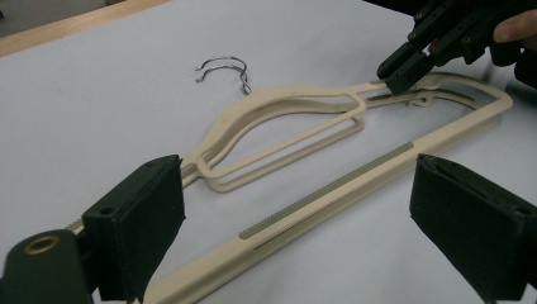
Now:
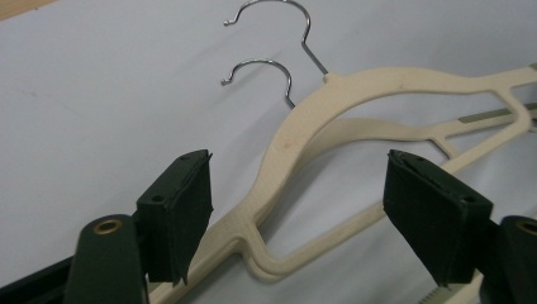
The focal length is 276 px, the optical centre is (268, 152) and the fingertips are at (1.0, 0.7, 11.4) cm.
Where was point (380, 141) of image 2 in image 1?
[307, 113]
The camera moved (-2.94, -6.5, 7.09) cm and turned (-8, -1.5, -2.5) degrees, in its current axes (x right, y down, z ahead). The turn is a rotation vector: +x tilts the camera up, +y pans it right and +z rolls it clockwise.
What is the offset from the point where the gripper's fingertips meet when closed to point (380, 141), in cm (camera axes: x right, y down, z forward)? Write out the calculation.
In image 1: (307, 113)
Lens distortion: small
Corrected for the turn = (307, 113) rotated by (8, 1.5, 2.5) degrees = (318, 74)
Disparity in y = 74 - 141 = -67 px
Pixels from centre = 74 - 152 = -78 px
Depth = (focal length × move down - pixels from centre × move ahead) / disparity = (276 × (-6.5) - (-78) × 7.09) / (-67) = (-1794 - (-553.02)) / (-67) = -1240.98 / (-67) = 18.5 cm
Right of the camera = (x - centre x) × depth / focal length = (380 - 268) × 18.5 / 276 = 7.5 cm
Down from the camera = (y - centre y) × depth / focal length = (141 - 152) × 18.5 / 276 = -0.7 cm
Offset = (right, down, depth) - fingertips = (7.5, -0.7, 18.5) - (1.0, 0.7, 11.4) = (6.5, -1.4, 7.1) cm
Between the fingers? no
